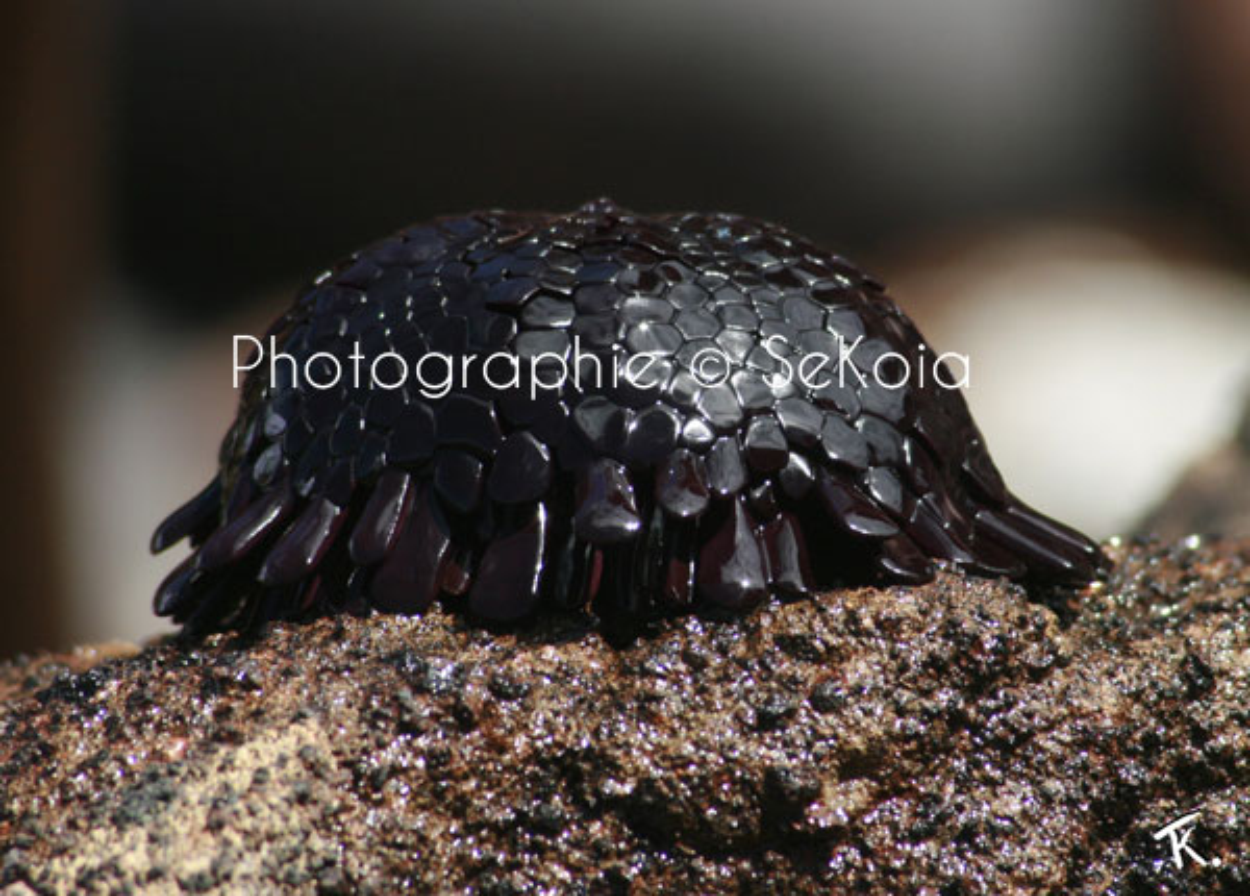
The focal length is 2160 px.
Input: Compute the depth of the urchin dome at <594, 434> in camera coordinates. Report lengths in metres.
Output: 0.164 m.
